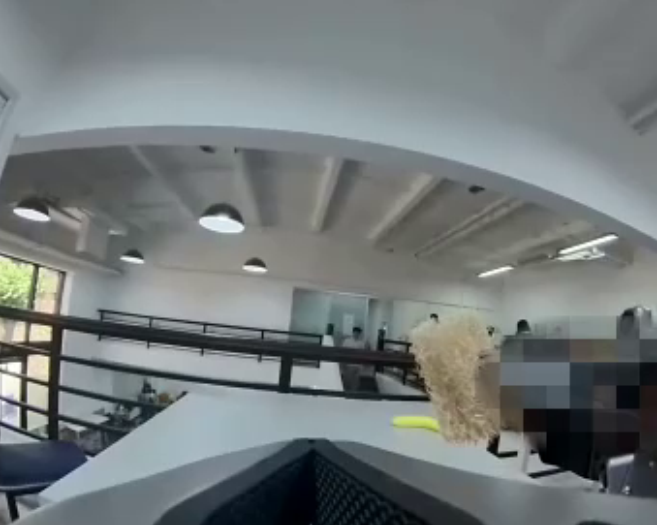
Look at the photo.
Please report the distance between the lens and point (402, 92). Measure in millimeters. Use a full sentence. Point (402, 92) is at a depth of 1861 mm.
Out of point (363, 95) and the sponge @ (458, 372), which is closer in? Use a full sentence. In the depth comparison of point (363, 95) and the sponge @ (458, 372), the closer one is the sponge @ (458, 372).
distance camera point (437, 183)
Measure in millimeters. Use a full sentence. The z-distance from the camera to point (437, 183) is 4614 mm.
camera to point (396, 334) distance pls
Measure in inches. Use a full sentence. Relative to the camera, point (396, 334) sits at a depth of 285.3 in.
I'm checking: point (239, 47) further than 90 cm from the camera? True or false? True
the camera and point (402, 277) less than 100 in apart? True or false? False
